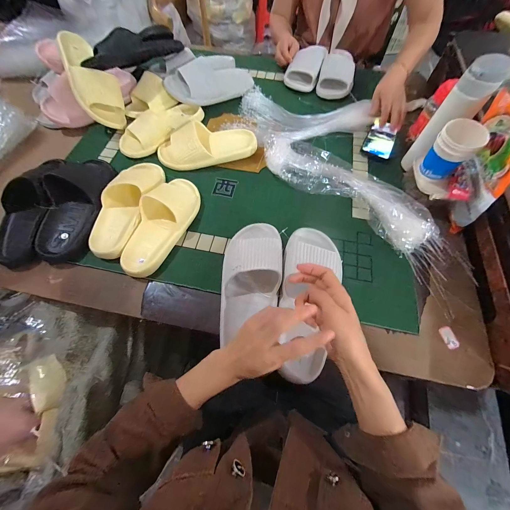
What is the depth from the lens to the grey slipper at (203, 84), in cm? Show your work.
Edges: (163, 85), (252, 88)
Actual size parallel to the image plane ≈ 26.0 cm
Size in pixels = √((252 − 163)² + (88 − 85)²) = 89 px
Focal length ≈ 220 px
Depth = focal length × actual size / size in pixels = 220 × 26.0 / 89 = 64.3 cm
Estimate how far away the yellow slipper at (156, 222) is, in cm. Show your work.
Edges: (189, 181), (126, 273)
Actual size parallel to the image plane ≈ 23.7 cm
Size in pixels = √((189 − 126)² + (273 − 181)²) = 112 px
Depth = focal length × actual size / size in pixels = 220 × 23.7 / 112 = 46.6 cm
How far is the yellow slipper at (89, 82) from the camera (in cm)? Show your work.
Edges: (56, 37), (126, 125)
Actual size parallel to the image plane ≈ 29.7 cm
Size in pixels = √((126 − 56)² + (125 − 37)²) = 112 px
Depth = focal length × actual size / size in pixels = 220 × 29.7 / 112 = 58.3 cm
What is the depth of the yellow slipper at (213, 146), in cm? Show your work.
Edges: (157, 154), (255, 134)
Actual size parallel to the image plane ≈ 25.2 cm
Size in pixels = √((255 − 157)² + (154 − 134)²) = 100 px
Depth = focal length × actual size / size in pixels = 220 × 25.2 / 100 = 55.4 cm
